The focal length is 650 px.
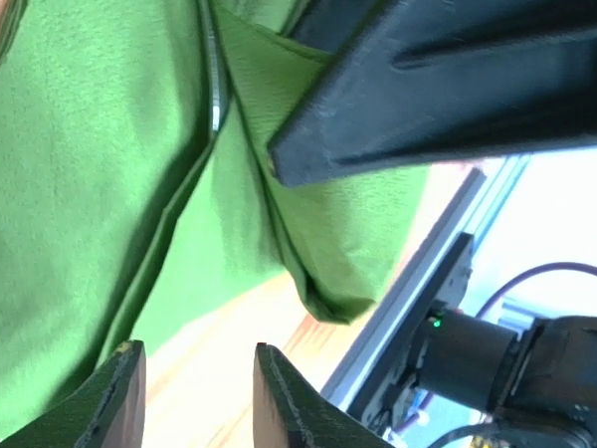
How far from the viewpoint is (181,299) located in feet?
0.69

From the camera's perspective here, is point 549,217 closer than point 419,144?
No

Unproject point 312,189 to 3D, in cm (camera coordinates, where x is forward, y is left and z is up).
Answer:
(21.0, -0.4, 1.1)

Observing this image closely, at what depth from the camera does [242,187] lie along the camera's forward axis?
0.22 m

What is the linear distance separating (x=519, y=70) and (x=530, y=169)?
1.954ft

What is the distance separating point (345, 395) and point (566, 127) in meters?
0.28

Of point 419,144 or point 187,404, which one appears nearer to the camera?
point 419,144

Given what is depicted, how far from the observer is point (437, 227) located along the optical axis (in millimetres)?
499

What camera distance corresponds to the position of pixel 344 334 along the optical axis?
14.55 inches

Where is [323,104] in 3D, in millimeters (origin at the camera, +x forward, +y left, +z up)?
(149, -5, 26)

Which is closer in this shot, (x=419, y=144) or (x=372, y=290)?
(x=419, y=144)

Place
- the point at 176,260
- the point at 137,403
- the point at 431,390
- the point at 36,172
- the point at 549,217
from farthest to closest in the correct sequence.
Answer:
the point at 549,217, the point at 431,390, the point at 176,260, the point at 36,172, the point at 137,403

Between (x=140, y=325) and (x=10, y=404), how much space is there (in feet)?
0.17

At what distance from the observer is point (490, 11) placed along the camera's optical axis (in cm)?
14.6

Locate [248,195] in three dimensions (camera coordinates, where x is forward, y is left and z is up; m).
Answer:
(0.222, 0.018, 0.009)

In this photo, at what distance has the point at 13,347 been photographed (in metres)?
0.15

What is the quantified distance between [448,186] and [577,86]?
32.2 centimetres

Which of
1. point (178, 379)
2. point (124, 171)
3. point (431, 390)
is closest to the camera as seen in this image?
point (124, 171)

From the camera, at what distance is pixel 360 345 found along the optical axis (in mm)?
409

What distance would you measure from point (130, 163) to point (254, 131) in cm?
4.8

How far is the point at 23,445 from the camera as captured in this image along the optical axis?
3.14 inches

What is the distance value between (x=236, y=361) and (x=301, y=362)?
0.07 meters

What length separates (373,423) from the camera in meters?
0.43
